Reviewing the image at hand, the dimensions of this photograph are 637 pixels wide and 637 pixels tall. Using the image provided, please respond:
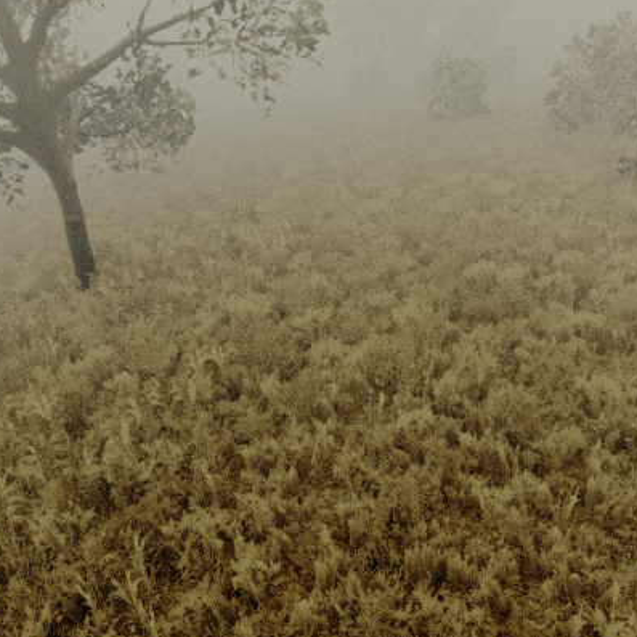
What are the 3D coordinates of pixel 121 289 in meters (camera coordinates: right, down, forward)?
(-3.51, -0.52, 9.04)

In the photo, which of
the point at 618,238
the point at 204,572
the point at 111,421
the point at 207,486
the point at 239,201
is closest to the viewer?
the point at 204,572

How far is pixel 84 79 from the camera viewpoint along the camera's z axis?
9458 millimetres

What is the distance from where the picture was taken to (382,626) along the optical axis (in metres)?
3.47

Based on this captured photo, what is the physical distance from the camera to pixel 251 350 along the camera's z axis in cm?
739

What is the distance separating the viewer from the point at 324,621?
3.71m

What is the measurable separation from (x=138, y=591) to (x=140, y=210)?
13056mm

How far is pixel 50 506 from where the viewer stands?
468 cm

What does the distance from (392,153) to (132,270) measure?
40.3 feet

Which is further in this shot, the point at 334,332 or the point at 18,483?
the point at 334,332

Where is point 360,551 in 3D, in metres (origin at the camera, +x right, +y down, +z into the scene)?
(0.31, 1.78, 3.95)

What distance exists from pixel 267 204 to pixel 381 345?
863 cm

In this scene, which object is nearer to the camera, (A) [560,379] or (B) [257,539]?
(B) [257,539]

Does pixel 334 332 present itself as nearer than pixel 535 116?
Yes

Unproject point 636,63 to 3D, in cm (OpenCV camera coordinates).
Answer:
(1053, -849, 1716)

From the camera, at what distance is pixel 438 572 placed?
4.09 metres

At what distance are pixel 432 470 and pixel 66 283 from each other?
8713 millimetres

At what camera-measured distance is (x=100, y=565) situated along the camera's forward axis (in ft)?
13.4

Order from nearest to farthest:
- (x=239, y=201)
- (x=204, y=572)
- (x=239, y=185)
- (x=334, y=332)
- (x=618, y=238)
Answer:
(x=204, y=572)
(x=334, y=332)
(x=618, y=238)
(x=239, y=201)
(x=239, y=185)

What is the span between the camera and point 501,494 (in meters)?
4.38

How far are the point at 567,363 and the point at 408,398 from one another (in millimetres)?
1739

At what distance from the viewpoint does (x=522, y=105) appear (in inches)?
1000
